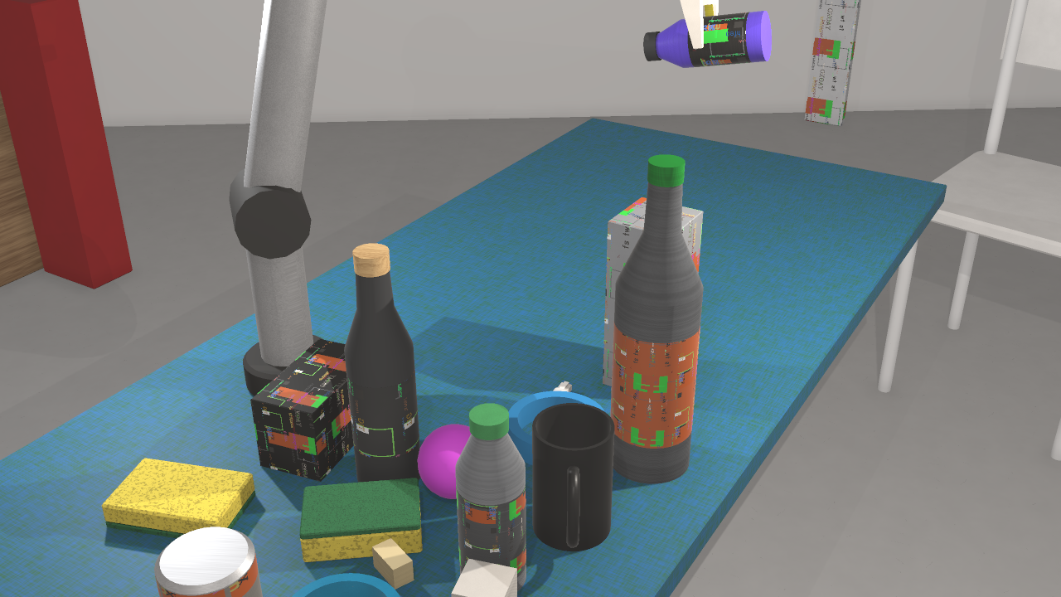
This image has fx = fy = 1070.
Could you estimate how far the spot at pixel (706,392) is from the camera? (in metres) roughly 1.117 m
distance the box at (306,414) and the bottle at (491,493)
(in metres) roughly 0.232 m
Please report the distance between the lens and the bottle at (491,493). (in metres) roughly 0.803 m
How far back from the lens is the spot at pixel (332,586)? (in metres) roughly 0.839 m
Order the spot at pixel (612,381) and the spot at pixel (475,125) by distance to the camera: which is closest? the spot at pixel (612,381)
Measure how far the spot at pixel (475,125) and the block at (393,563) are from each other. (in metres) roughly 3.277 m
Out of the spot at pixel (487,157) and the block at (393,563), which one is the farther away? the spot at pixel (487,157)
